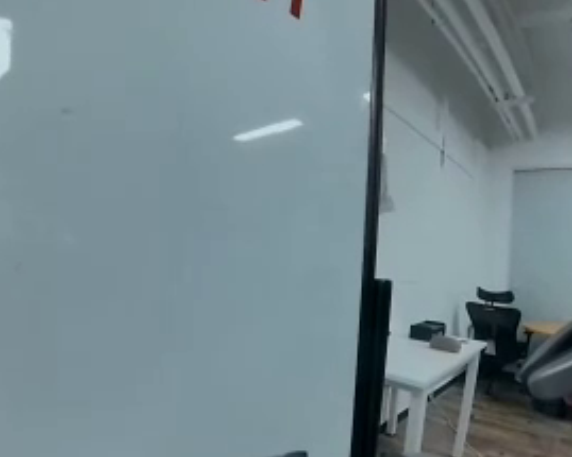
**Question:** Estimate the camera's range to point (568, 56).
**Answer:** Depth: 251 cm.

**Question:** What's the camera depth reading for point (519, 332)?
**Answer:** 248 cm from the camera.

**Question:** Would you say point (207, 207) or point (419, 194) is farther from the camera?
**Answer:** Point (419, 194) lies farther out.

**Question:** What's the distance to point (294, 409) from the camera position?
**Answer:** I'd estimate 24 cm.

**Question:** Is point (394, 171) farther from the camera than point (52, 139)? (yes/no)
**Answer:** yes

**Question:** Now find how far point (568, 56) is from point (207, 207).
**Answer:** 416 cm or so.

